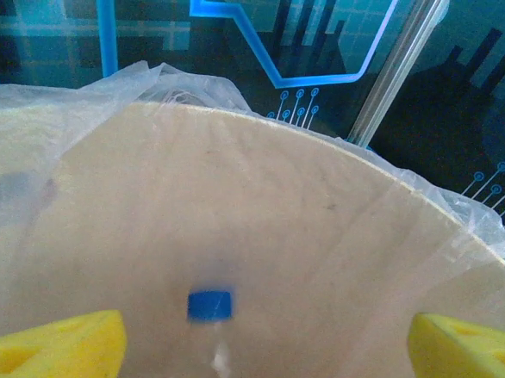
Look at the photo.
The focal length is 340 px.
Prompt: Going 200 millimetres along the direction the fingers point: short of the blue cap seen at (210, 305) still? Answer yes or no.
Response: no

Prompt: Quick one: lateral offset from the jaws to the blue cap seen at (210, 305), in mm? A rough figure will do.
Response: 38 left

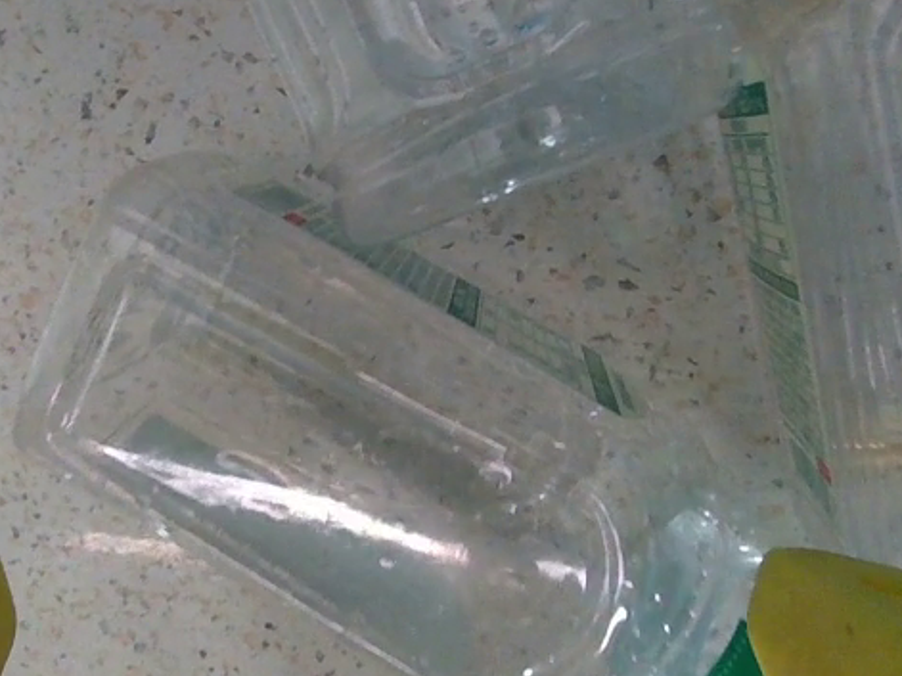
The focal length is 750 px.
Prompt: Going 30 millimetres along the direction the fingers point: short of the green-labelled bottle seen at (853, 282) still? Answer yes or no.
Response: yes

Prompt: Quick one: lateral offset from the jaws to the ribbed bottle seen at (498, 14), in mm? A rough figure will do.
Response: 24 right

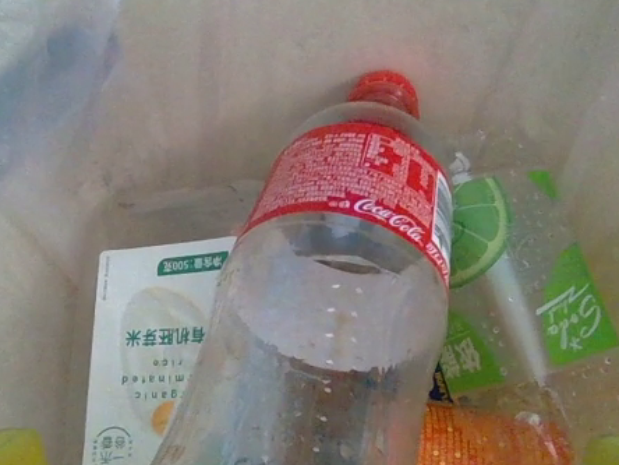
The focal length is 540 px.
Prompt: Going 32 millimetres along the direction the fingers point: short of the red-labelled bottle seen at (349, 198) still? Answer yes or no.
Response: yes

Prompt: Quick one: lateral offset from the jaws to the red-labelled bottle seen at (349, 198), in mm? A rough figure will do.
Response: 10 right

